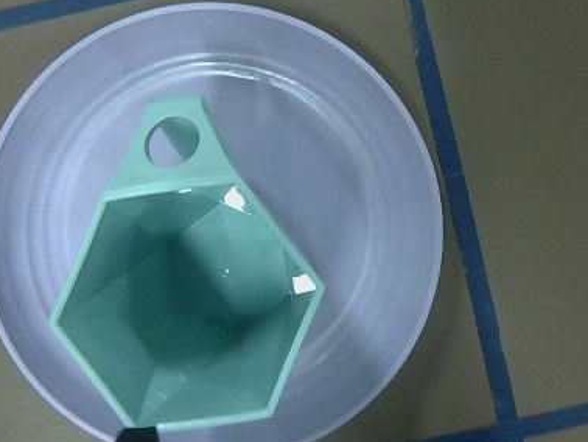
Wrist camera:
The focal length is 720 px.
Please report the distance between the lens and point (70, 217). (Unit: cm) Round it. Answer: 33 cm
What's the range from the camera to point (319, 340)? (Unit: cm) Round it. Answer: 33 cm
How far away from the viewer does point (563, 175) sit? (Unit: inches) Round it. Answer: 13 in
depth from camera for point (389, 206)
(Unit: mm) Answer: 321 mm
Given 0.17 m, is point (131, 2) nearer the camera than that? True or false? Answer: False
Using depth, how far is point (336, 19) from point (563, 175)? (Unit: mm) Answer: 128 mm
